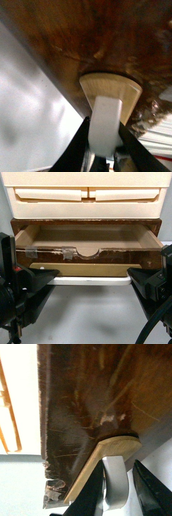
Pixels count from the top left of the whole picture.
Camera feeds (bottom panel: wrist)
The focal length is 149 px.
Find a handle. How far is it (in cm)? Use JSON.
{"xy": [115, 482], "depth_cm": 8.9}
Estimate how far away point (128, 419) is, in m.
0.074
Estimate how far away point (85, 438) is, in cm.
8.1
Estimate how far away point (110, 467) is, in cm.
9.1
